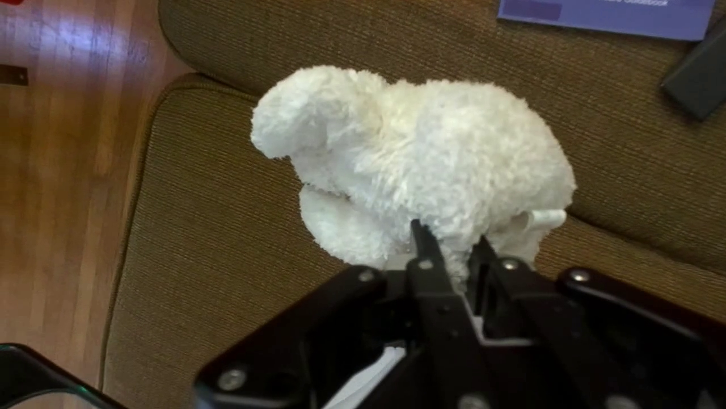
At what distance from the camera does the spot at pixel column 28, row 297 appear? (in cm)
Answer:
Looks like 124.6 cm.
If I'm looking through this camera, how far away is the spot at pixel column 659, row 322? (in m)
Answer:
Maybe 0.100 m.
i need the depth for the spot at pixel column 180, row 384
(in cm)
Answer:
Looks like 49.3 cm.
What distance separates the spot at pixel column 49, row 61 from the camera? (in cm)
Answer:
Approximately 104.5 cm.
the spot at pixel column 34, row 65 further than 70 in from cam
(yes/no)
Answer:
no
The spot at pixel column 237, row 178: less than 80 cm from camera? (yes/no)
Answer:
yes
